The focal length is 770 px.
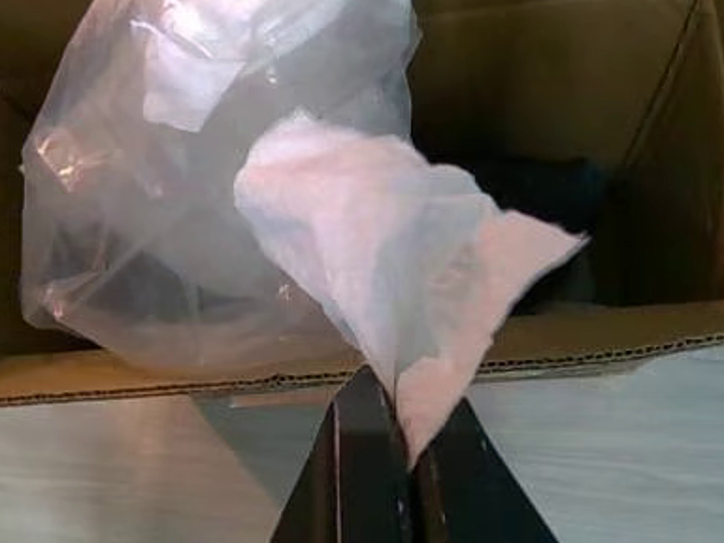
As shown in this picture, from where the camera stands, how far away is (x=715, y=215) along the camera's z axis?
0.410 meters

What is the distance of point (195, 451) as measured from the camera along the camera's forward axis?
67.9 centimetres

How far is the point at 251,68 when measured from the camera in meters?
0.274

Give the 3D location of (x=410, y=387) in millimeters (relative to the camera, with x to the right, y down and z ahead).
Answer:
(5, 13, 86)

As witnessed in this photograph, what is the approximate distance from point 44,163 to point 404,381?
28.5 centimetres

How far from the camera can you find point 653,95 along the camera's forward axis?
0.477 meters

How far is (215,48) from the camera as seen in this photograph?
0.270 m

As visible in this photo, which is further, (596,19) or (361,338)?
(596,19)

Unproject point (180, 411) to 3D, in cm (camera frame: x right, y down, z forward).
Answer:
(-16.7, 12.8, 68.9)

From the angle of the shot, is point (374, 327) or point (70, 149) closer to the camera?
point (374, 327)

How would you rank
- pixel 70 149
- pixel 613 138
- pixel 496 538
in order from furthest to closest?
1. pixel 613 138
2. pixel 70 149
3. pixel 496 538

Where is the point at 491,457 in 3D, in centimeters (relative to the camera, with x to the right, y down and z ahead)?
(1.3, 1.9, 7.9)

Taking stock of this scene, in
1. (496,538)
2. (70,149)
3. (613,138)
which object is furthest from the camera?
(613,138)

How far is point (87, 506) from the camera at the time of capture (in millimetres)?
661

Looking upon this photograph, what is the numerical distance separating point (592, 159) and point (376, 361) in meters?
0.526

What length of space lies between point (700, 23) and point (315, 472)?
401 millimetres

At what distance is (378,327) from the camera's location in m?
0.091

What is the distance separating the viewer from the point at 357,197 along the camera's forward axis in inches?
4.19

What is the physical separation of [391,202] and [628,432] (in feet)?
1.856

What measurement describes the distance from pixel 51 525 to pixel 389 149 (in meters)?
0.659

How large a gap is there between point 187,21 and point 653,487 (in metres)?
0.506

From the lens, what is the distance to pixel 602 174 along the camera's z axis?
0.594 metres

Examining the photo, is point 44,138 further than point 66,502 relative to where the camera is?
No
